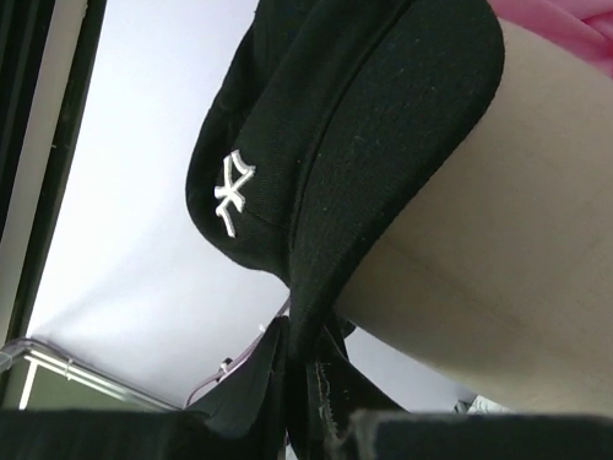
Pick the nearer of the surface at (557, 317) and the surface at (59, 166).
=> The surface at (557, 317)
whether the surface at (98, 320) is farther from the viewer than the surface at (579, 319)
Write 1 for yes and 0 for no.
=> 1
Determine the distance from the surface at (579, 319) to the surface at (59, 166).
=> 2.864 m
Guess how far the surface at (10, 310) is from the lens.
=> 2.789 m
